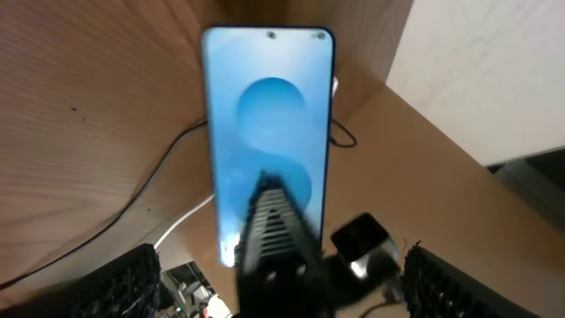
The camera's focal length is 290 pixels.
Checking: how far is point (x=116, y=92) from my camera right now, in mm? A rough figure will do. approximately 218mm
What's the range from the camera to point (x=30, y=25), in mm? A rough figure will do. approximately 150mm
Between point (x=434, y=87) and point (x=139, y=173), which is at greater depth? point (x=434, y=87)
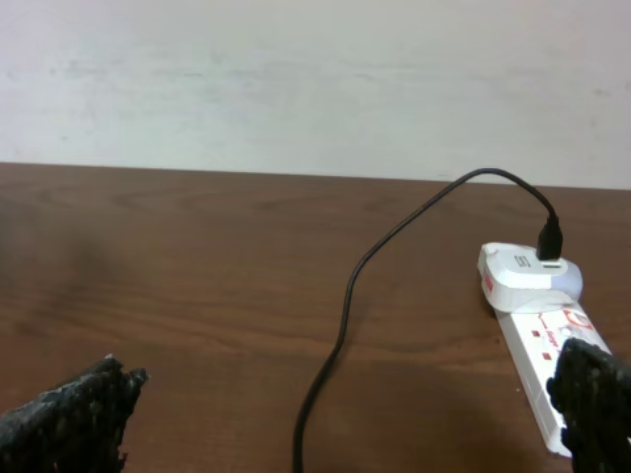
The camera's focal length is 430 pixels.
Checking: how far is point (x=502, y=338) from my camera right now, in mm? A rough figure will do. approximately 340mm
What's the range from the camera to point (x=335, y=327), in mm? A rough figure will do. approximately 356mm
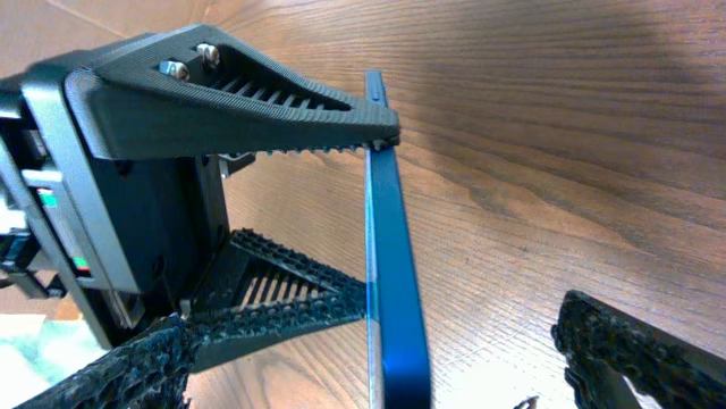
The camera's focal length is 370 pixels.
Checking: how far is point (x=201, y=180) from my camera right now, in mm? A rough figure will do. approximately 144mm
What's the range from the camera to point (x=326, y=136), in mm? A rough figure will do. approximately 101mm
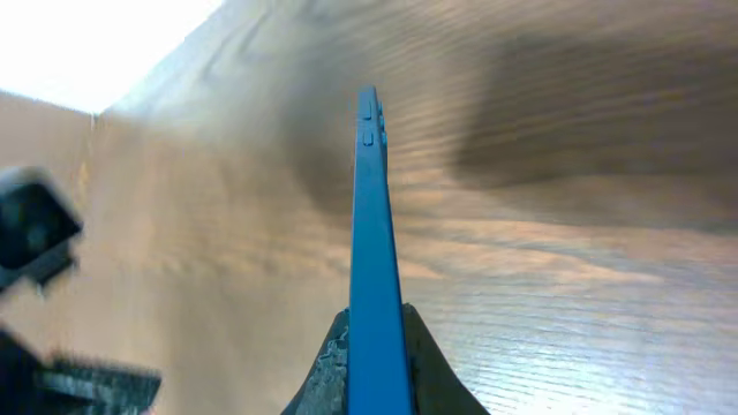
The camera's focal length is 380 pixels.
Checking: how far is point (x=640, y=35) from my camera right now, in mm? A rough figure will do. approximately 181mm
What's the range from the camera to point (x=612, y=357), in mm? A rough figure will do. approximately 169mm
